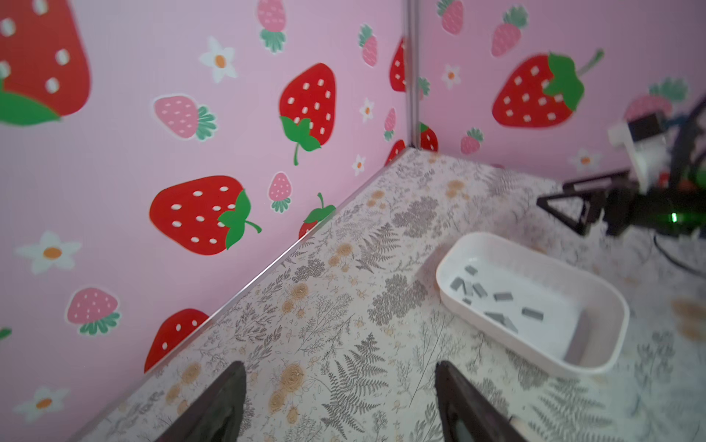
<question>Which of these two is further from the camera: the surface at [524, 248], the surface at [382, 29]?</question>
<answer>the surface at [382, 29]</answer>
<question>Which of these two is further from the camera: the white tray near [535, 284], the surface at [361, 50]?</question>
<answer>the surface at [361, 50]</answer>
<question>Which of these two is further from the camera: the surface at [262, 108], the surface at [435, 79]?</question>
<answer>the surface at [435, 79]</answer>
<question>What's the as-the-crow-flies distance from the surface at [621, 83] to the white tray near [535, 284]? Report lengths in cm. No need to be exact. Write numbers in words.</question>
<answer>forty-three centimetres</answer>
